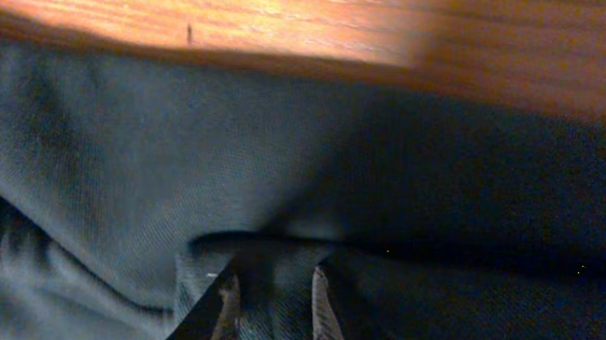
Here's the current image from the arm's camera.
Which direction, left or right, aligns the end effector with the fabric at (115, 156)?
That's left.
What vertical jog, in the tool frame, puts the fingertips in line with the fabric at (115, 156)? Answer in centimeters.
Shift 2.4 centimeters up.
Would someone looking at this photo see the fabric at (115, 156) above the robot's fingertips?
Yes.
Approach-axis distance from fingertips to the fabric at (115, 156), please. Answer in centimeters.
Estimated 3.9 centimeters.
